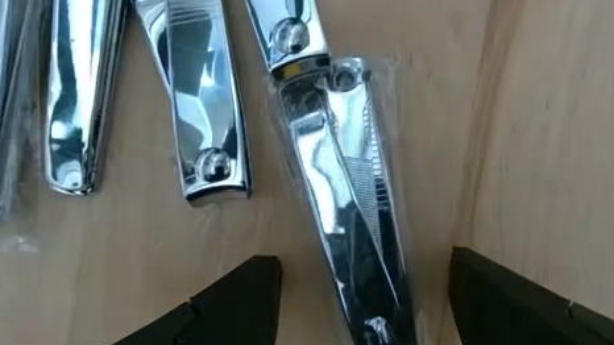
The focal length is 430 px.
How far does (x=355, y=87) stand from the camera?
0.333ft

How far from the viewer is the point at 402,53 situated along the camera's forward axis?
0.108 m

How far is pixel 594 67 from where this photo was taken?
10.6 centimetres

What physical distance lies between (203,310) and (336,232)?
0.039 meters

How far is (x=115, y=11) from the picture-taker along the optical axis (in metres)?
0.106

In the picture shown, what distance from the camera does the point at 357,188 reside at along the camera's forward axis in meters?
0.100

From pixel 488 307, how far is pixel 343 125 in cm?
5.0

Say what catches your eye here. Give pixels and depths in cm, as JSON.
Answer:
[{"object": "wrapped nail clipper", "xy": [347, 223], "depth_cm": 10.0}, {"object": "wooden table", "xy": [584, 104], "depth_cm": 10.6}]

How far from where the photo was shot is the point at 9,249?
4.40 inches

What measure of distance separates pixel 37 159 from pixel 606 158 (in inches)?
5.74

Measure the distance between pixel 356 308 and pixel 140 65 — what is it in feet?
0.265

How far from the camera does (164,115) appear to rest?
110mm

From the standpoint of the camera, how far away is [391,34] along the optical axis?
10.8 centimetres

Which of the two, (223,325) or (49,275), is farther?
(49,275)

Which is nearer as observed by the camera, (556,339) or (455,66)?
(556,339)

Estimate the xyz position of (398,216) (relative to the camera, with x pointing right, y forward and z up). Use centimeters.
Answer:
(2.3, 10.8, -1.1)

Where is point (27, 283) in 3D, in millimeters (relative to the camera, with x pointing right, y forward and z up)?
(-73, 112, -29)
